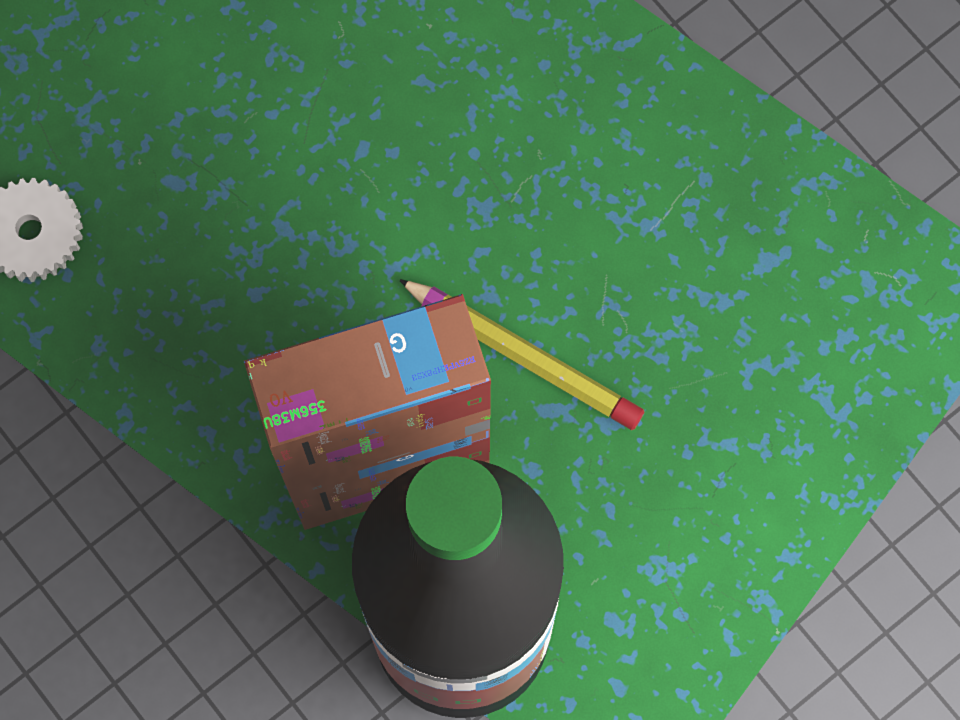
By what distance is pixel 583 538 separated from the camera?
3.413 feet

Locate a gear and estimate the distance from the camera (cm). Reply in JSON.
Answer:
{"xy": [50, 237], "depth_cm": 106.5}

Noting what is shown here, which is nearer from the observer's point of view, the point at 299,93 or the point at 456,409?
the point at 456,409

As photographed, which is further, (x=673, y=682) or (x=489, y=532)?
(x=673, y=682)

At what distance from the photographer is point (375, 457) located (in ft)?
3.09

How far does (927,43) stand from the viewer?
1.10 metres

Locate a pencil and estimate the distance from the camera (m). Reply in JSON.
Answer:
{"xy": [540, 362], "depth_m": 1.049}

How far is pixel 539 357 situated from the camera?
1050 mm

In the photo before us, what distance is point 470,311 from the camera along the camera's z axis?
1.05 meters

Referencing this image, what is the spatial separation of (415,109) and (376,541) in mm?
314

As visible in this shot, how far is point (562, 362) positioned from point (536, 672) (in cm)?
14.1

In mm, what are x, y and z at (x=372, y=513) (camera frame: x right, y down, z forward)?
(-38, 55, 846)

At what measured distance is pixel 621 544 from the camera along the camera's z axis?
1.04 meters

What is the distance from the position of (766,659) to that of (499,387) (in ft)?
0.55

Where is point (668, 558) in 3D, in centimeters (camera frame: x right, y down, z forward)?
(8.2, 8.7, 103.8)

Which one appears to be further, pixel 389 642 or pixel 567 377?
pixel 567 377

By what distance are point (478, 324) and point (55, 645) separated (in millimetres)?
232

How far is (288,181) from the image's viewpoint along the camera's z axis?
42.52 inches

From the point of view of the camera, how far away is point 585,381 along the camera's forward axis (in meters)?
1.05
